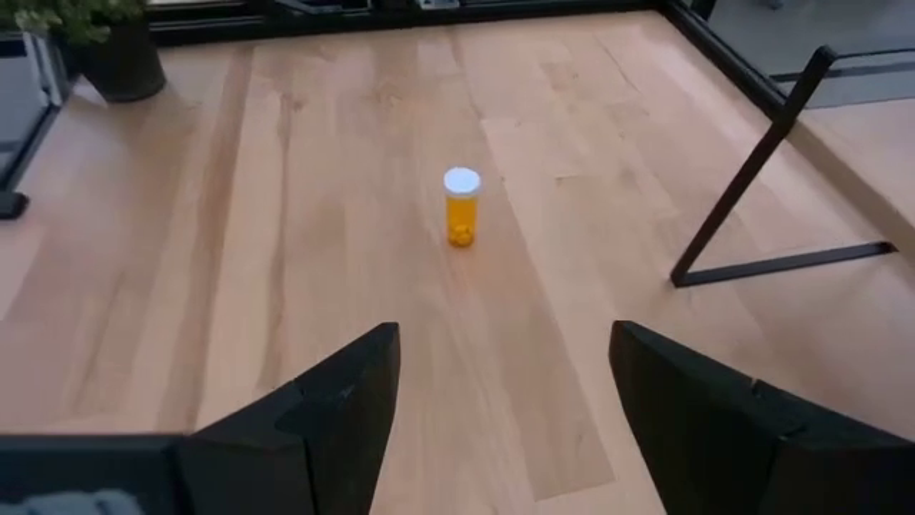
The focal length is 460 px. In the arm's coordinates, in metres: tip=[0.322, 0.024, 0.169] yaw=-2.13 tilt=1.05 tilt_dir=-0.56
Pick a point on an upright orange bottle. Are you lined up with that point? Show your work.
Upright orange bottle: at (461, 211)
Spot straight below the gripper: (480, 509)
Error right in the image ~ -0.010 m
Error up in the image ~ 0.184 m
Image right, in the arm's axes = (cos(yaw), sin(yaw)) = (cos(-2.13), sin(-2.13)) = (-0.531, -0.848)
Image up, in the arm's axes = (-sin(yaw), cos(yaw)) = (0.848, -0.531)
Move = error right * image right + error up * image up = -0.010 * (-0.531, -0.848) + 0.184 * (0.848, -0.531) = (0.161, -0.089) m
Goal = tip + move = (0.322, 0.024) + (0.161, -0.089) = (0.483, -0.065) m
Length of the move = sqrt(0.161**2 + (-0.089)**2) = 0.184 m
Lined up (within 0.02 m)? 0.184 >= 0.02, so no
